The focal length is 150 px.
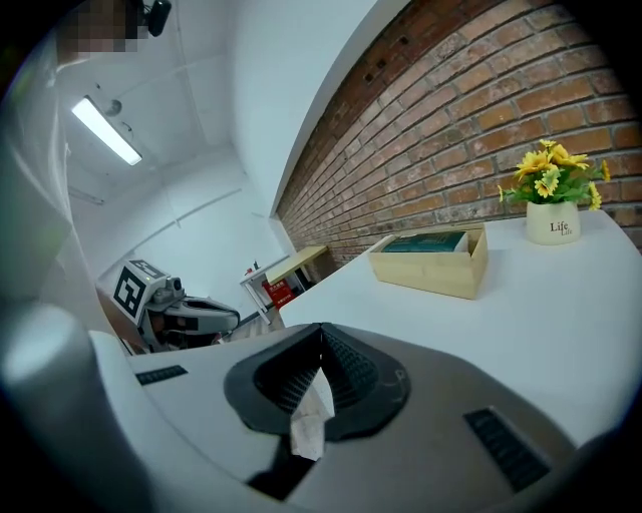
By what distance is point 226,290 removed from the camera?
226.3cm

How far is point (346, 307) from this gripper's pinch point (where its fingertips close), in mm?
255

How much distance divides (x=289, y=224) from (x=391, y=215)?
1728 millimetres

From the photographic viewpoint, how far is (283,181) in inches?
49.78

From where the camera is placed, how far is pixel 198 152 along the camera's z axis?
6.659 ft

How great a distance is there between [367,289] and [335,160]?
728 millimetres

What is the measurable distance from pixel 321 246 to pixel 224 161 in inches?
99.11

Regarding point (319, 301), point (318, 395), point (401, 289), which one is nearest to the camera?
point (318, 395)

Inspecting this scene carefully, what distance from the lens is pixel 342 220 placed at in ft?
3.299

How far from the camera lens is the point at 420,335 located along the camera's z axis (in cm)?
17.8

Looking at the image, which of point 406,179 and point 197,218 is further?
point 197,218

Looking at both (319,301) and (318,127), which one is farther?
(318,127)

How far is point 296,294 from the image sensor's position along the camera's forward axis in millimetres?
2577

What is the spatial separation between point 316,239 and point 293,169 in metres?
0.713

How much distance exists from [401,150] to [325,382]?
0.689m

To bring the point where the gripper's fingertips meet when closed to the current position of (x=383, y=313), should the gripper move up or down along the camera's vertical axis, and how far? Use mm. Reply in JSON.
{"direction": "down", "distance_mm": 57}

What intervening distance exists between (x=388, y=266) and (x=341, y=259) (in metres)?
0.977

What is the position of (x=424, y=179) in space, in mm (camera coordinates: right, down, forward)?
(363, -262, 442)

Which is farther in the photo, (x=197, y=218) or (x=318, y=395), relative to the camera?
(x=197, y=218)

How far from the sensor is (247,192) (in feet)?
7.921

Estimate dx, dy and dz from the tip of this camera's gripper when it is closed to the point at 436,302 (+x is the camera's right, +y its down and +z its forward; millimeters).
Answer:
(201, 27, 107)

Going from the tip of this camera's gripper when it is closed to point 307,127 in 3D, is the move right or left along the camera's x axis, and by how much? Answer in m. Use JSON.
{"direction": "left", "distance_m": 0.066}

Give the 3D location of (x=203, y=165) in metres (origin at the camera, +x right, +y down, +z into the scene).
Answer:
(-2.126, -1.598, 2.094)

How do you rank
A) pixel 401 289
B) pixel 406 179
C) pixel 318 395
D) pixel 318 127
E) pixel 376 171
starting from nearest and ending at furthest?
pixel 318 395 → pixel 401 289 → pixel 406 179 → pixel 376 171 → pixel 318 127

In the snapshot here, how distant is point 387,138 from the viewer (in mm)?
470

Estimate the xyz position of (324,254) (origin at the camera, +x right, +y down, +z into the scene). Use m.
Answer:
(0.033, 0.006, 1.576)

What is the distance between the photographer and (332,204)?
1012 millimetres
